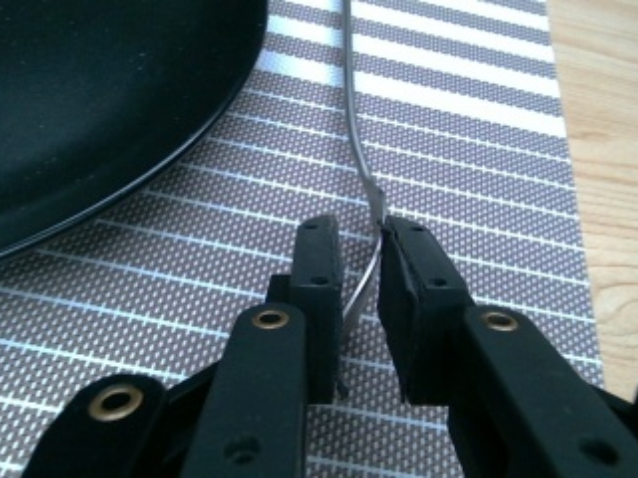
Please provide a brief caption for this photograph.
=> Gripper above a striped placemat
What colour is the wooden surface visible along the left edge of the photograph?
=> The wooden surface is visible along the right edge rather than the left, and it is light brown.
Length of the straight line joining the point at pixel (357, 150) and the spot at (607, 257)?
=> About 9.2 centimetres
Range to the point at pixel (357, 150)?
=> About 14.7 centimetres
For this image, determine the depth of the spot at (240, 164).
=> About 14.2 centimetres
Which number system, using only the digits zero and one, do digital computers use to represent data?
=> The binary system
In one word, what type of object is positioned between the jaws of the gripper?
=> Utensil
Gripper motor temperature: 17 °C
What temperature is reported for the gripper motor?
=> 17 °C
